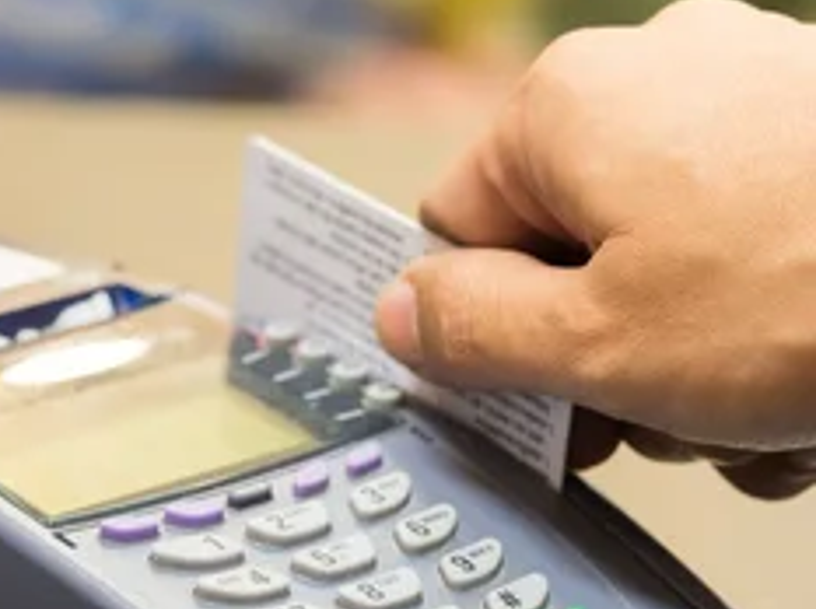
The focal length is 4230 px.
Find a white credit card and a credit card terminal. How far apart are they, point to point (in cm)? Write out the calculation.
White credit card: pixel (344, 285), depth ≈ 61.7 cm
Credit card terminal: pixel (169, 600), depth ≈ 55.3 cm
Offset across the image ≈ 4.9 cm
Depth offset = 61.7 - 55.3 = 6.4 cm
Distance = √(offset across the image² + depth offset²) = √(4.9² + 6.4²) = 8.1 cm
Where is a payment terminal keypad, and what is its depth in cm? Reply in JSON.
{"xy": [376, 586], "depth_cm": 55.9}
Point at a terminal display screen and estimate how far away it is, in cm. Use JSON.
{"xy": [96, 414], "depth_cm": 59.6}
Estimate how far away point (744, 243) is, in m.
0.57
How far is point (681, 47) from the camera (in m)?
0.59
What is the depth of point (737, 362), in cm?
56.5
